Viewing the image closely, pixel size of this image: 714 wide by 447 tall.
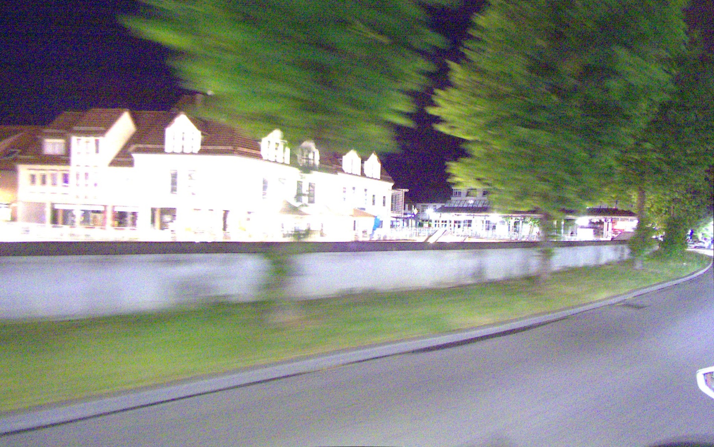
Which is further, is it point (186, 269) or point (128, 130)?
point (128, 130)

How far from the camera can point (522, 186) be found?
9.61m

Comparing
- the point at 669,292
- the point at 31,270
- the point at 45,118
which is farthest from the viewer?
the point at 45,118

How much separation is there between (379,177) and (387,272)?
40.9 meters

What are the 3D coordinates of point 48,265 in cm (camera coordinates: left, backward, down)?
(425, -500, 52)

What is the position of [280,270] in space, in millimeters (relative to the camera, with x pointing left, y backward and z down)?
(1107, -5143, 599)

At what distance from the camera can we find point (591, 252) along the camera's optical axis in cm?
1492

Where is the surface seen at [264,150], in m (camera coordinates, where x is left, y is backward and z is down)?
(8.56, -32.86, -6.54)

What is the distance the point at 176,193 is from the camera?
31293 mm

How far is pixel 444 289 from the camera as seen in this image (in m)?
7.95

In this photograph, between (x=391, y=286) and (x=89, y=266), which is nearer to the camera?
(x=89, y=266)

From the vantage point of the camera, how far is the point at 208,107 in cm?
387

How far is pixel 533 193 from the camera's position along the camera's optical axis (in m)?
11.1

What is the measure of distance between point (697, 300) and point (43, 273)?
12.2 m

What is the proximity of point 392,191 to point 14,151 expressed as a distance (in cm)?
4055

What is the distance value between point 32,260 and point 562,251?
1429cm

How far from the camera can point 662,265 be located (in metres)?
13.8

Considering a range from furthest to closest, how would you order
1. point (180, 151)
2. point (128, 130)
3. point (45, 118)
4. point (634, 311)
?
point (45, 118) > point (128, 130) > point (180, 151) > point (634, 311)

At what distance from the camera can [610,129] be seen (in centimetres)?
786

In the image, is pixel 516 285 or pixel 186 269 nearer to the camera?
pixel 186 269

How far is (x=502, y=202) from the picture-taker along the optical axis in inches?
391

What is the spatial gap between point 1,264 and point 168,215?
33.5 meters

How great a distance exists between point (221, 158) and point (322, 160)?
2835 centimetres
